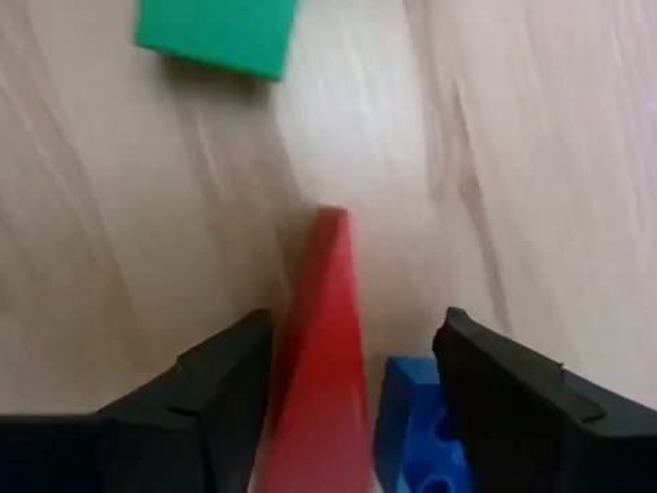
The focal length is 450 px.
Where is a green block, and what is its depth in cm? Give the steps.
Position in the image: (219, 33)
Edge pixels: (134, 41), (289, 41)
Apparent span = 289 - 134 = 155 px
Real span ≈ 3.1 cm
Depth = focal length × real span / apparent span = 450 × 3.1 / 155 = 9.0 cm
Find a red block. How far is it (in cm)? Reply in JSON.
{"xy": [322, 358], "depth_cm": 9.0}
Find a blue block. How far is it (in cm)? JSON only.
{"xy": [409, 410], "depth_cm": 10.0}
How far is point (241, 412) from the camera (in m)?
0.07
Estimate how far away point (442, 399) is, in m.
0.10
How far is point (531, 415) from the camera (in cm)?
6.8
